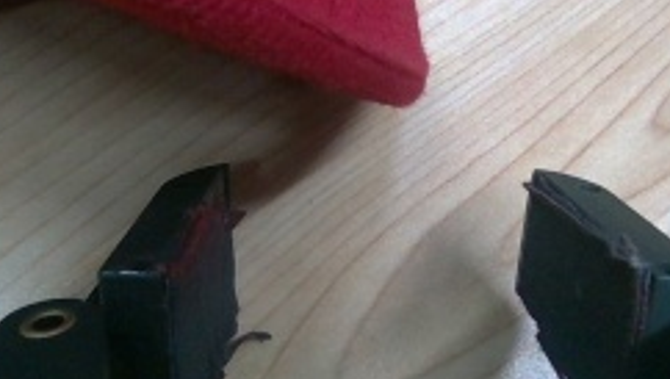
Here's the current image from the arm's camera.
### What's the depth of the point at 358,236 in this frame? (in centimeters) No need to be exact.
11 centimeters

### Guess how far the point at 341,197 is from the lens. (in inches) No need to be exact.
5 inches

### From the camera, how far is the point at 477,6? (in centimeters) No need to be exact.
14 centimeters

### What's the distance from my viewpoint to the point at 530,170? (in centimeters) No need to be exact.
12 centimeters

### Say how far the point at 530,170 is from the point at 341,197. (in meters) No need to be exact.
0.04 meters

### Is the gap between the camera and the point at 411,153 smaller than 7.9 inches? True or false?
True

